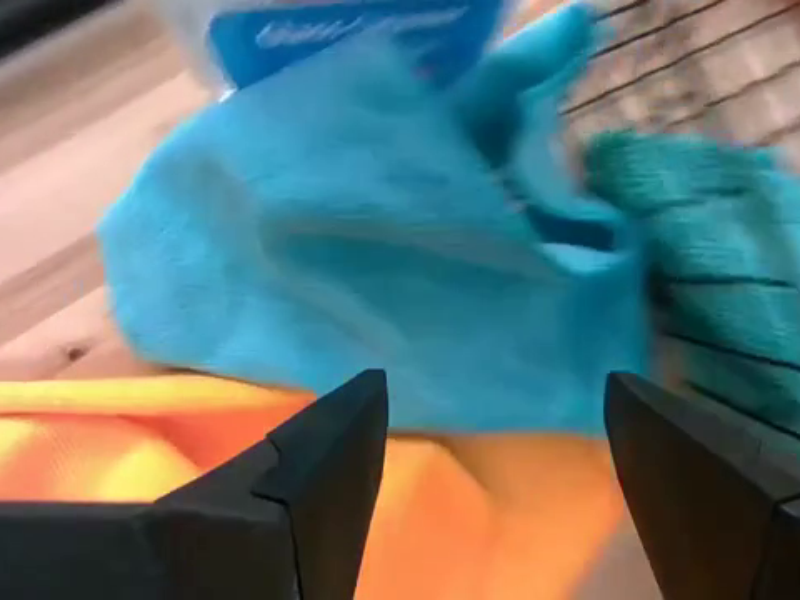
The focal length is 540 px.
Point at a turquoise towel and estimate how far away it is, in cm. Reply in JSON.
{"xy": [325, 249], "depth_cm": 17.0}
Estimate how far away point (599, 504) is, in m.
0.247
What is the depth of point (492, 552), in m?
0.236
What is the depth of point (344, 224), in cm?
16.3
